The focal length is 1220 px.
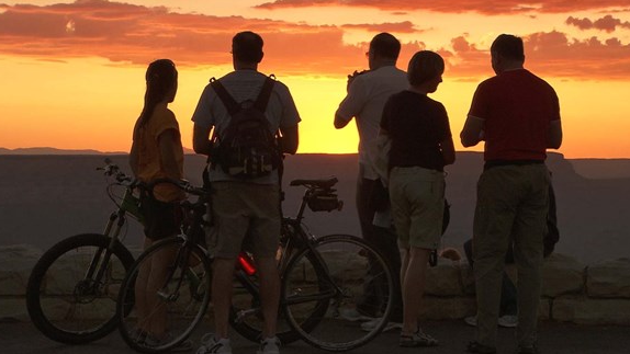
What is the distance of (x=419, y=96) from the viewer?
7393 millimetres

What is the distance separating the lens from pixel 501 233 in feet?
23.9

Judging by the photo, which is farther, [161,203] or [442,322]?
[442,322]

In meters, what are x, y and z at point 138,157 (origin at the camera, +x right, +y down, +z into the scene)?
(-1.08, -0.12, 7.43)

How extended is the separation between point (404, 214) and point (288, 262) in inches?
30.5

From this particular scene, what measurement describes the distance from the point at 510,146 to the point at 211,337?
209 centimetres

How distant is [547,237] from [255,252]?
240 cm

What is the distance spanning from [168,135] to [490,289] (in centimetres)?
214

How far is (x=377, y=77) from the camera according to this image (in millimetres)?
8080

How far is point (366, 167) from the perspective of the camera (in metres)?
8.01

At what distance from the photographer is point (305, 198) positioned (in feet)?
24.7

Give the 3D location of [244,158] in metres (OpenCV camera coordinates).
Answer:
(-0.39, -0.10, 6.74)

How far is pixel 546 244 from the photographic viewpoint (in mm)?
8473

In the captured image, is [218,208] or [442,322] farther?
[442,322]

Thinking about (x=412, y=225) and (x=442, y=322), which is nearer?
(x=412, y=225)

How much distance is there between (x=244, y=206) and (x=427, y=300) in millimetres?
2447

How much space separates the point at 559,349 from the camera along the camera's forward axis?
7.79 m

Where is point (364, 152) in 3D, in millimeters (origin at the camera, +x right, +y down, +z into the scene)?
(332, -160, 8076)

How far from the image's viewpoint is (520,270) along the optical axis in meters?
7.40

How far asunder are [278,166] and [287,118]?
0.30 metres

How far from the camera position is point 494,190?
723cm
